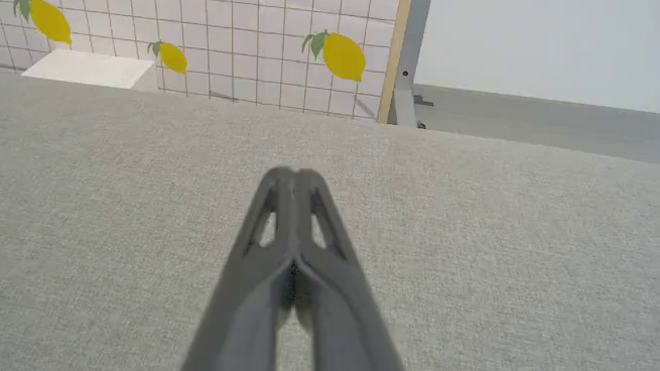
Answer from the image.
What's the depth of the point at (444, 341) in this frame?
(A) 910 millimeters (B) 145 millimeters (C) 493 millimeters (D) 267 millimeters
(D)
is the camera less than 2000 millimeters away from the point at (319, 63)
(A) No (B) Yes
(B)
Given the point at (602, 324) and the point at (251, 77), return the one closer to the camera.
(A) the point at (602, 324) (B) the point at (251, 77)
(A)
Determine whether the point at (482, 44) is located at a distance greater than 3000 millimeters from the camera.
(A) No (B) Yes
(A)
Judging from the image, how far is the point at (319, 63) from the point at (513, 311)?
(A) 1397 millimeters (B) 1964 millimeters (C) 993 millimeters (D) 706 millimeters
(D)
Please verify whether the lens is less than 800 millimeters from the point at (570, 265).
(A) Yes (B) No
(A)
